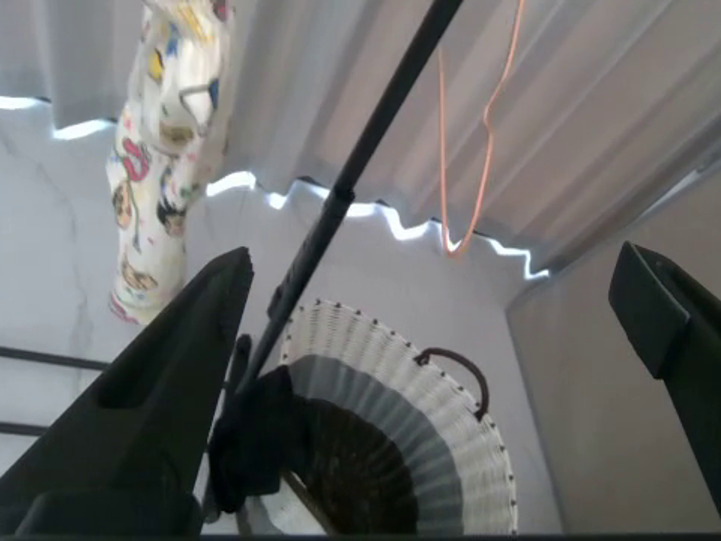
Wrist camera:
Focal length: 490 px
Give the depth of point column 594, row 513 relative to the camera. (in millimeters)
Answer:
~1186 mm
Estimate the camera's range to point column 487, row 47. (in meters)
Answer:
~1.144 m
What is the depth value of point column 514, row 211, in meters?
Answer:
~1.600 m
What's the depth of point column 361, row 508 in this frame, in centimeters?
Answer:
~104.8 cm
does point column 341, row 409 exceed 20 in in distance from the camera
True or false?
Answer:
true
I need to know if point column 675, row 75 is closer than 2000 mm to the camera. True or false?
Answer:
true
